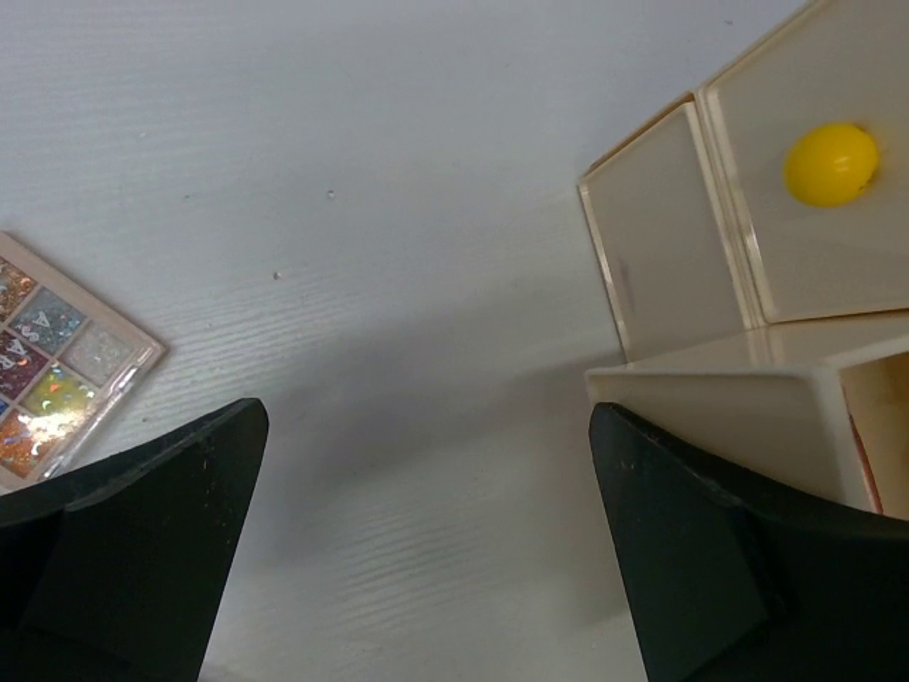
If a right-to-left scan line sweeps across the photo, does it pass the gripper before or after the yellow knob? Answer: After
During a left-to-right gripper sweep in the camera's view, is the yellow knob reached before or after the gripper's present spot? Answer: After
If the camera were rotated 180 degrees about its viewing axis, would the colourful eyeshadow palette appear to the left of the gripper? Answer: No
Which wording, closer to or farther from, turns 'the yellow knob is ___ the lens than the colourful eyeshadow palette' into a correct statement? Answer: Closer to
If I tell someone to run a cable straight from the camera to one object, which needs less cable, the colourful eyeshadow palette or the yellow knob? Answer: The yellow knob
Printing this photo line by line beginning at the top, would the colourful eyeshadow palette start printing later than the yellow knob? Answer: Yes
